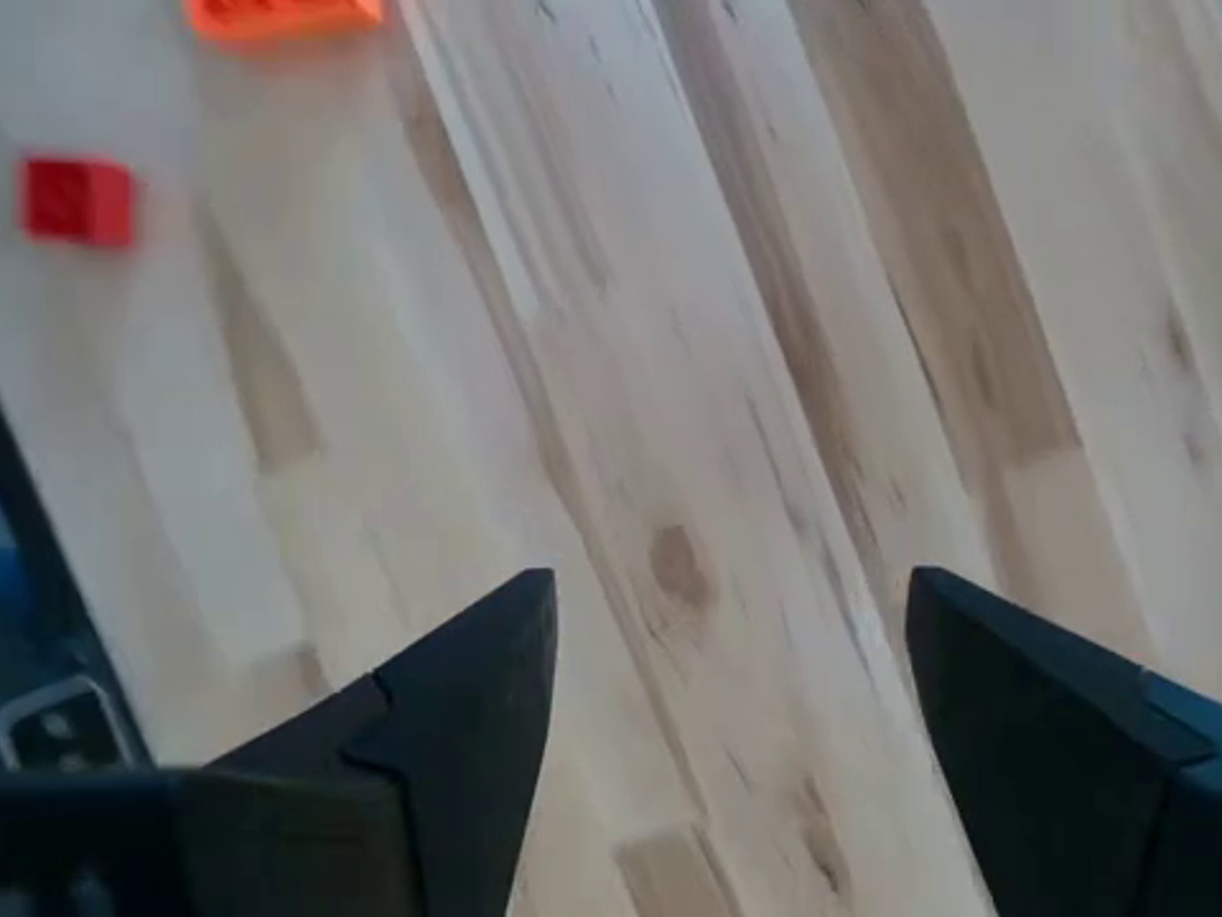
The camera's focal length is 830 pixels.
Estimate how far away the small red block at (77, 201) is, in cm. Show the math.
Physical size ≈ 3.0 cm
Edge pixels: (75, 240), (80, 159)
Size in pixels = √((80 - 75)² + (240 - 159)²) = 81 px
Depth = focal length × physical size / size in pixels = 830 × 3.0 / 81 = 30.7 cm
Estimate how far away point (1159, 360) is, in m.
0.29
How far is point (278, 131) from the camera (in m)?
0.32
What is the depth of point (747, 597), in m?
0.32
